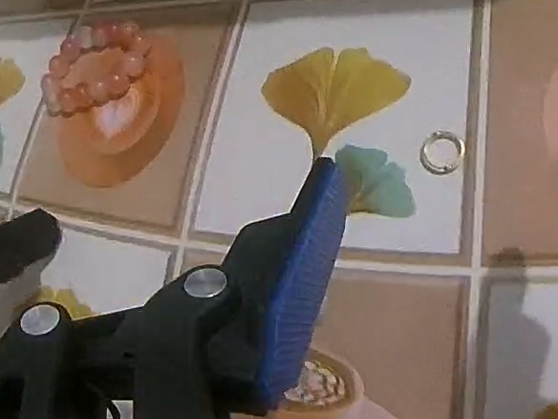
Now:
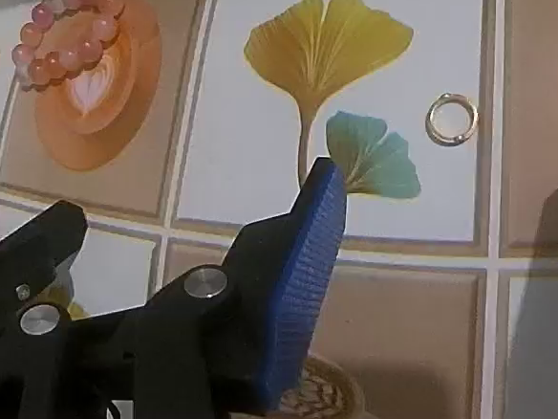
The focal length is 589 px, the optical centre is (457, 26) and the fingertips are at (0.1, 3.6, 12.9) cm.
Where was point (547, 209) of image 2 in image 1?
[523, 227]
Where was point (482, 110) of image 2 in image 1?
[467, 144]
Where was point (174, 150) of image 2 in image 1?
[191, 172]
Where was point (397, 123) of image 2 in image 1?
[396, 155]
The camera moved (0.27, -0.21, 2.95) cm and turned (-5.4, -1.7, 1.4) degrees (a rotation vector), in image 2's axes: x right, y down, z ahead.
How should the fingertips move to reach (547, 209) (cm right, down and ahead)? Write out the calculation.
Same point in image 1: (523, 227)
Lens distortion: small
Without the rotation = (523, 227) rotated by (5.4, 1.7, -1.4) degrees = (543, 166)
Shift in y = 166 - 209 = -43 px
Pixels from centre = 166 - 26 = 140 px
Depth = (focal length × move down - pixels from centre × move ahead) / shift = (589 × (-0.21) - 140 × 2.95) / (-43) = (-123.69 - 413) / (-43) = -536.69 / (-43) = 12.5 cm
Right of the camera ≈ 2.0 cm
Down from the camera ≈ 4.1 cm
Offset = (right, down, depth) - fingertips = (2.0, 4.1, 12.5) - (0.1, 3.6, 12.9) = (1.9, 0.5, -0.4) cm
Is that point where the fingertips would close? yes
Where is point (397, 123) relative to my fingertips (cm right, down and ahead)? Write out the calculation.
Same point in image 1: (396, 155)
Lens distortion: small
Without the rotation = (396, 155) rotated by (5.4, 1.7, -1.4) degrees = (417, 99)
Shift in y = 99 - 123 = -24 px
Pixels from centre = 99 - 26 = 73 px
Depth = (focal length × move down - pixels from centre × move ahead) / shift = (589 × (-0.21) - 73 × 2.95) / (-24) = (-123.69 - 215.35) / (-24) = -339.04 / (-24) = 14.1 cm
Right of the camera = (x - centre x) × depth / focal length = (397 - 457) × 14.1 / 589 = -1.4 cm
Down from the camera = (y - centre y) × depth / focal length = (123 - 26) × 14.1 / 589 = 2.3 cm
Offset = (right, down, depth) - fingertips = (-1.4, 2.3, 14.1) - (0.1, 3.6, 12.9) = (-1.5, -1.3, 1.2) cm
Is that point where the fingertips would close? maybe
